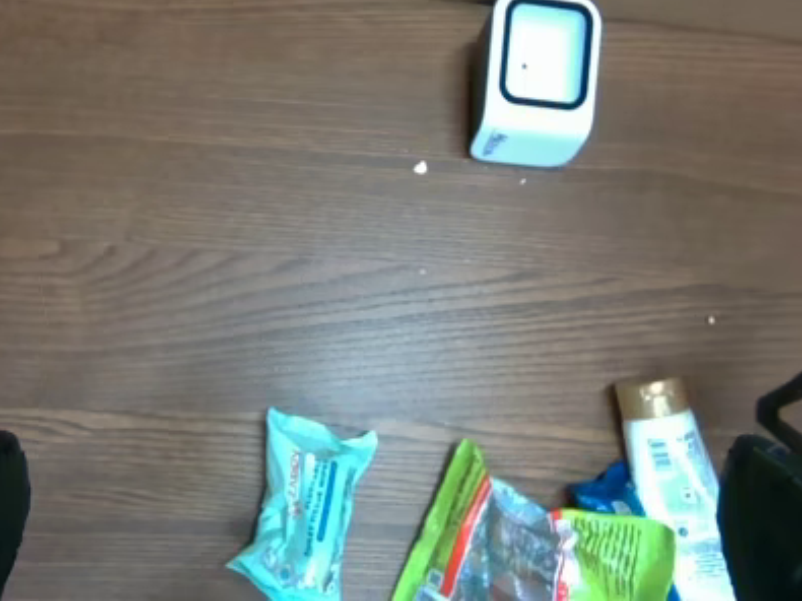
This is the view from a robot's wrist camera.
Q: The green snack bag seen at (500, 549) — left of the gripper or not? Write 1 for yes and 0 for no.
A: 0
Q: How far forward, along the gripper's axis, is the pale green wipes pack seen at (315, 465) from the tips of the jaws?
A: 25.4 centimetres
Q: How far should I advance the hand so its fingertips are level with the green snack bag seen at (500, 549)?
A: 23.2 centimetres
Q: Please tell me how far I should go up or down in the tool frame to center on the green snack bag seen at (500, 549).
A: down 30.8 centimetres
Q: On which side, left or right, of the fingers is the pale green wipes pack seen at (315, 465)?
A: left
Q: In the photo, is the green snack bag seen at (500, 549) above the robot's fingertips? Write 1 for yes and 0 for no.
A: 0
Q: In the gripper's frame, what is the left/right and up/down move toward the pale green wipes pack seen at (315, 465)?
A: left 3.3 centimetres; down 25.5 centimetres
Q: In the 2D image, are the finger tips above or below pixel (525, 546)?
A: above
